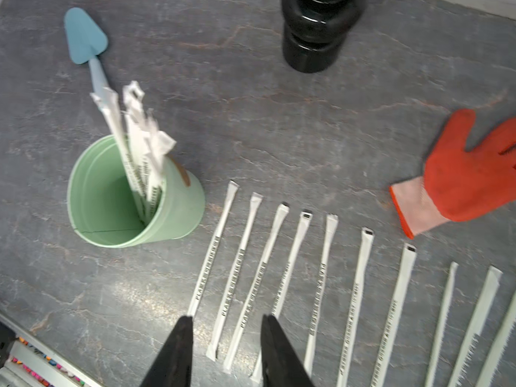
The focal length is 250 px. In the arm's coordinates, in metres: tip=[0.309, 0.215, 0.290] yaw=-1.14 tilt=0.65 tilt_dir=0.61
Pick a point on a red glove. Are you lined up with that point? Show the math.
Red glove: at (466, 184)
Where the gripper would land if lowered straight down: (251, 261)
Error right in the image ≈ 0.280 m
Error up in the image ≈ 0.097 m
Image right, in the arm's axes = (cos(yaw), sin(yaw)) = (cos(-1.14), sin(-1.14)) = (0.418, -0.909)
Image up, in the arm's axes = (-sin(yaw), cos(yaw)) = (0.909, 0.418)
Move = error right × image right + error up × image up = 0.280 × (0.418, -0.909) + 0.097 × (0.909, 0.418) = (0.205, -0.214) m
Goal = tip + move = (0.309, 0.215) + (0.205, -0.214) = (0.514, 0.001) m
Length of the move = √(0.205² + (-0.214)²) = 0.296 m
Lined up (within 0.02 m)? 0.296 ≥ 0.02, so no
